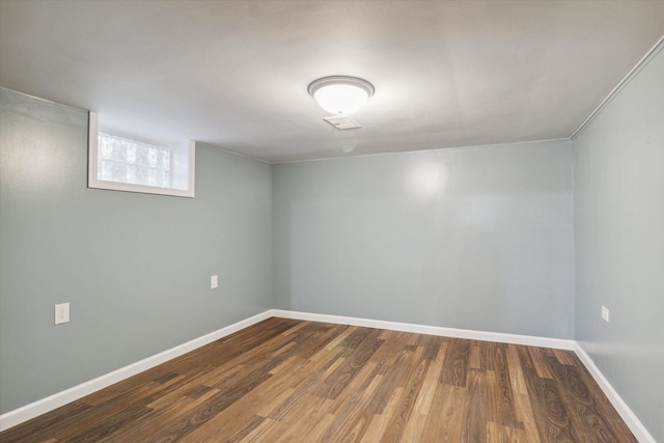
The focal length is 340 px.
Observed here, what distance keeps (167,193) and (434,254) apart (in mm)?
2840

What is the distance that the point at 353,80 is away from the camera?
1.96 metres

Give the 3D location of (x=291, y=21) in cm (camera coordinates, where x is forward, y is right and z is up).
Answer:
(141, -17, 83)

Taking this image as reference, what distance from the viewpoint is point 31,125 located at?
7.25ft

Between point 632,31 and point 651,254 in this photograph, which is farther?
point 651,254

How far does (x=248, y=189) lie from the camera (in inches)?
167

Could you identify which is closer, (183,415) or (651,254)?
(651,254)

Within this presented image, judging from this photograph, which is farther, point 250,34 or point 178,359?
point 178,359

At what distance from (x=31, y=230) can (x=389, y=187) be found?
3261 millimetres

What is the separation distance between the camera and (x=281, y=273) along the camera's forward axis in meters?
4.62

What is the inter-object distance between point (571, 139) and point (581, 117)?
0.78 m

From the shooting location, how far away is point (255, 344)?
11.5 ft

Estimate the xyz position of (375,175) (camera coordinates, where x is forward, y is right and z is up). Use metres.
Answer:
(4.15, 0.52, 0.56)

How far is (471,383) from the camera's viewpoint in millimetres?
2660

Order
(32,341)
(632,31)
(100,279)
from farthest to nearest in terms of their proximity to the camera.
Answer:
1. (100,279)
2. (32,341)
3. (632,31)

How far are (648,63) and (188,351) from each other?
3972 millimetres

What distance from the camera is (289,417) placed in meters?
2.20

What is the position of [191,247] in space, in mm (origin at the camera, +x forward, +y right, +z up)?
(3430, -1414, -261)

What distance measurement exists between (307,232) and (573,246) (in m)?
2.92

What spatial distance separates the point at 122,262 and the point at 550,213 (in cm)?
398

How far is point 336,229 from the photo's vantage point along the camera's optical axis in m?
4.35

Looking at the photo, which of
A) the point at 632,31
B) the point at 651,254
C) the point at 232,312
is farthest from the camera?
the point at 232,312

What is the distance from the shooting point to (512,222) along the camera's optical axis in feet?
11.7
